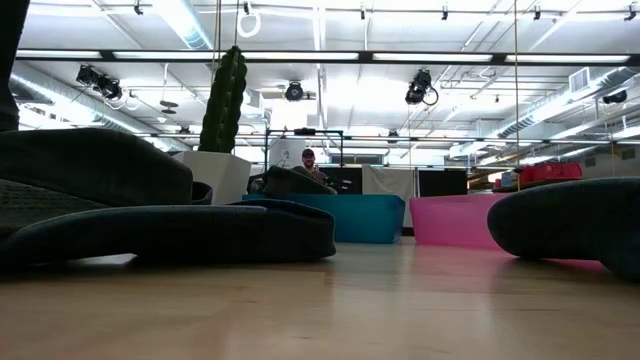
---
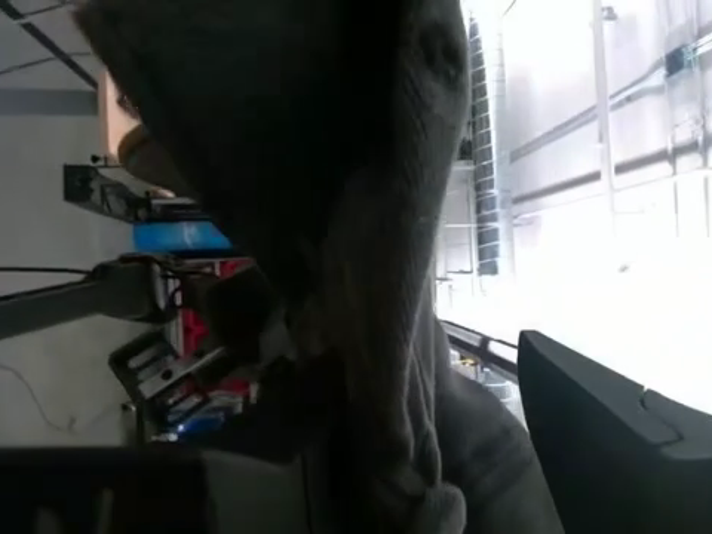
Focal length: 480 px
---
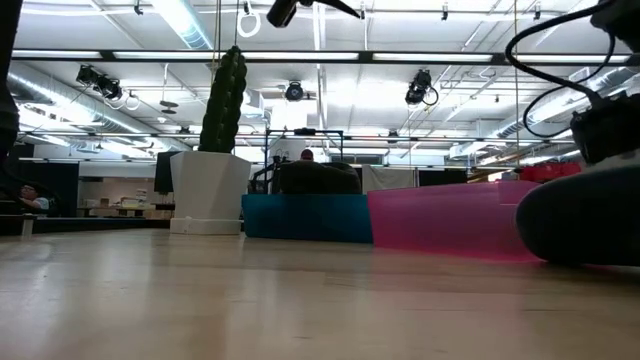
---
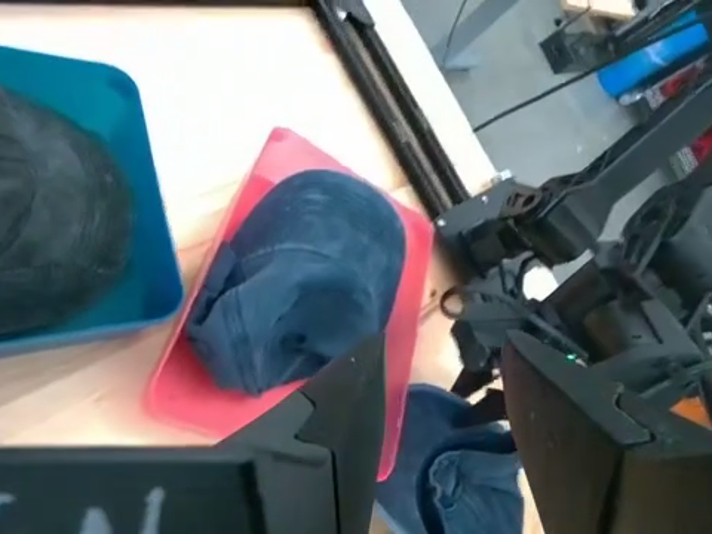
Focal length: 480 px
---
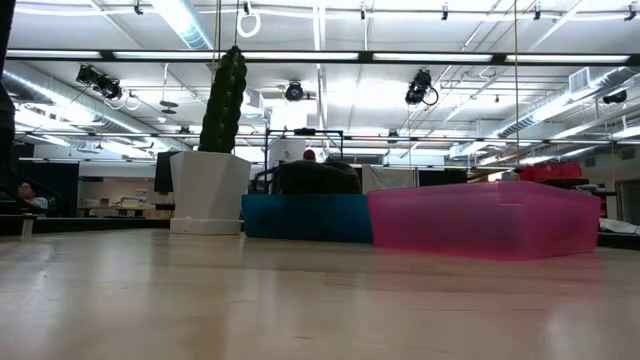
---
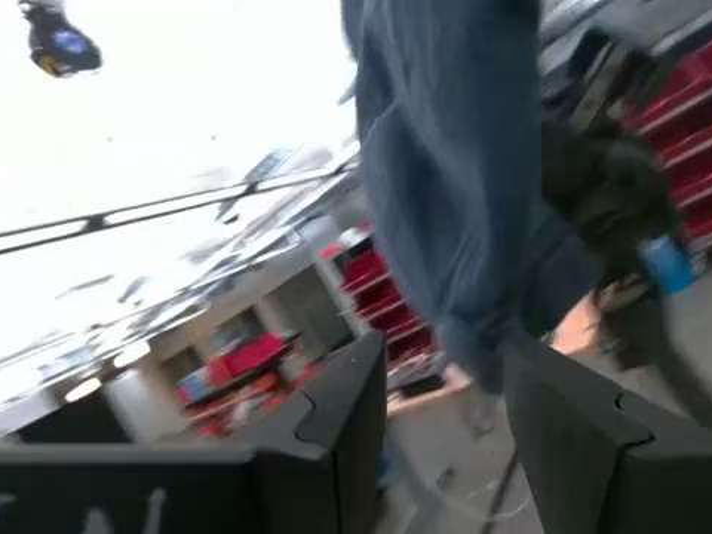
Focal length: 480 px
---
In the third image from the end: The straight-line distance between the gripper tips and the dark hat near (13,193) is 0.244 meters.
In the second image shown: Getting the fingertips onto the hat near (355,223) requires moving 0.018 meters to the left, 0.035 meters up and 0.015 meters back.
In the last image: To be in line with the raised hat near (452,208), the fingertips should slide 0.006 meters to the right.
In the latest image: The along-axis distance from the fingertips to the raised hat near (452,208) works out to 0.055 meters.
